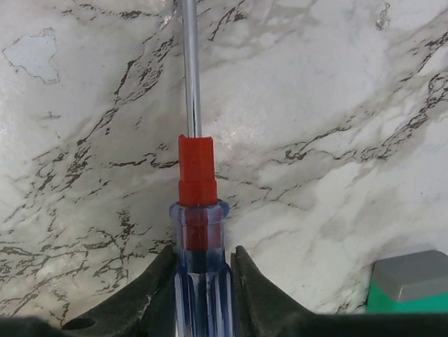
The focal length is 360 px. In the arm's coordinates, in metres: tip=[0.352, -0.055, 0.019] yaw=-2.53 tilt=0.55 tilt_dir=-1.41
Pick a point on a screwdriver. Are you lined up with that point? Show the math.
Screwdriver: pixel (205, 297)
Going straight down, the gripper lands at: (211, 254)
Gap right in the image ≈ -0.007 m
Gap up in the image ≈ -0.003 m
Image right, in the arm's axes = (cos(yaw), sin(yaw)) = (cos(-2.53), sin(-2.53)) = (-0.819, -0.574)
Image up, in the arm's axes = (-sin(yaw), cos(yaw)) = (0.574, -0.819)
Move = gap right · image right + gap up · image up = -0.007 · (-0.819, -0.574) + (-0.003) · (0.574, -0.819) = (0.004, 0.006) m
New position = tip + move = (0.352, -0.055) + (0.004, 0.006) = (0.356, -0.049) m
Length of the move = √(0.004² + 0.006²) = 0.007 m
Lined up (within 0.02 m)? 0.007 < 0.02, so yes
